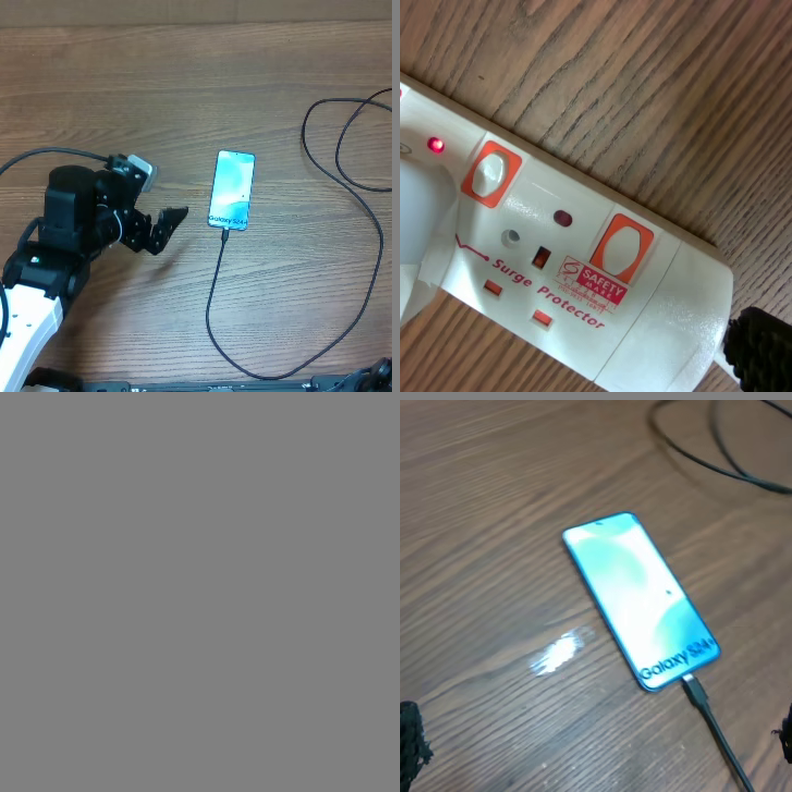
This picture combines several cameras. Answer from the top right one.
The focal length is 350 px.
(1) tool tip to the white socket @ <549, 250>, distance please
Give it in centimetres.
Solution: Estimated at 3.6 cm.
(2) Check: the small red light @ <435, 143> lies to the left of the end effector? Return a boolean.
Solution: true
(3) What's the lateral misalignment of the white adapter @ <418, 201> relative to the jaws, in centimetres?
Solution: For the white adapter @ <418, 201>: 4.4 cm to the left.
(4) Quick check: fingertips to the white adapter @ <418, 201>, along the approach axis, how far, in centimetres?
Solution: 2.3 cm forward.
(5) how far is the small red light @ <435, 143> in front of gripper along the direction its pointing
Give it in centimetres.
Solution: About 5.4 cm along the axis.
